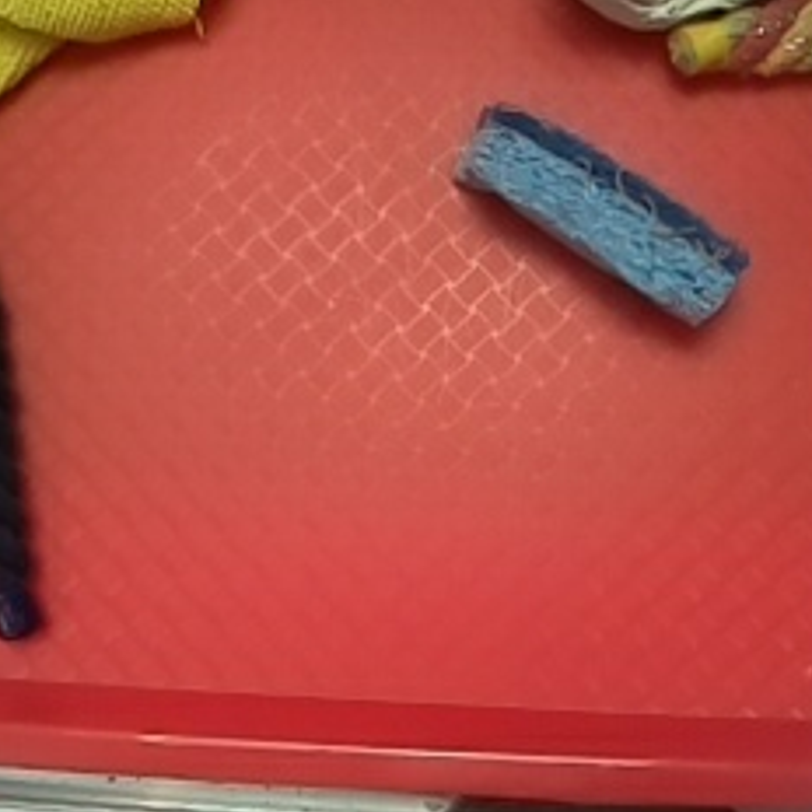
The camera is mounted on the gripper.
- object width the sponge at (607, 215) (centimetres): 2.3
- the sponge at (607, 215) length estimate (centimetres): 7.2
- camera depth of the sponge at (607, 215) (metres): 0.270
